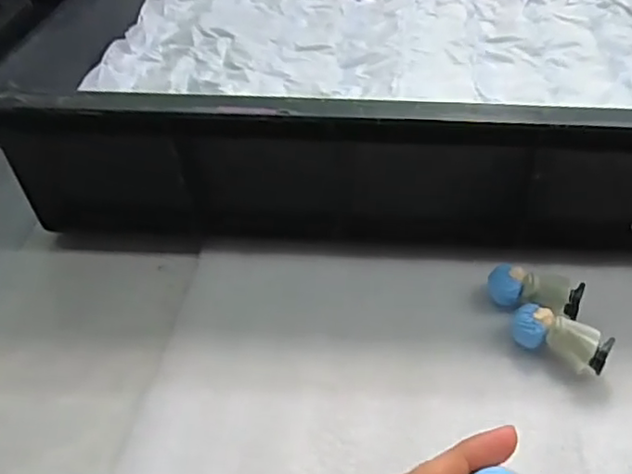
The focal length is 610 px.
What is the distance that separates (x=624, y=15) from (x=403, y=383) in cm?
45.8

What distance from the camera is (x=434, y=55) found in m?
0.540

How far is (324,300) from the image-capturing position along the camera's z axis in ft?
1.408

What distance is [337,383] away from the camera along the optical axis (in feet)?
1.262

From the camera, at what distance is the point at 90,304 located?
45.5cm

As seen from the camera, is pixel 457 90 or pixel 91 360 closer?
pixel 91 360

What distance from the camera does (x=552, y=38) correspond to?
55.0 cm

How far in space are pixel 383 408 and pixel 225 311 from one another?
130mm

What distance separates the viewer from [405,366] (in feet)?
1.276

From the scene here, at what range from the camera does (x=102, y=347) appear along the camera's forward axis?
0.427 meters

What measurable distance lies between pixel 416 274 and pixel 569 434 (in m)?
0.149

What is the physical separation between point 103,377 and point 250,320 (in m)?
0.095

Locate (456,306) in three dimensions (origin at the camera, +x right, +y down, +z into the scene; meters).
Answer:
(0.097, 0.048, 0.412)

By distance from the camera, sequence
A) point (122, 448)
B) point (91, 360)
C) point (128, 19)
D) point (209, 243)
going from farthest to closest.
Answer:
1. point (128, 19)
2. point (209, 243)
3. point (91, 360)
4. point (122, 448)

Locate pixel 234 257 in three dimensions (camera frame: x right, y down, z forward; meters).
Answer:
(-0.059, 0.015, 0.467)

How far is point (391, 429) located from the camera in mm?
361

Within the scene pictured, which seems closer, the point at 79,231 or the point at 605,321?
the point at 605,321

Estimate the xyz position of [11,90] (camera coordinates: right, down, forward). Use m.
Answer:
(-0.191, -0.094, 0.415)

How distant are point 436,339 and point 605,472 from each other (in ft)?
0.416

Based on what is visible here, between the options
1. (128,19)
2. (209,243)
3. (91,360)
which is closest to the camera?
(91,360)

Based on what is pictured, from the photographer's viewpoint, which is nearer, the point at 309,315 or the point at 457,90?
the point at 309,315

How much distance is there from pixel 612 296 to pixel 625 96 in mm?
175

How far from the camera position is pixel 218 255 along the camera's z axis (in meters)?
0.469
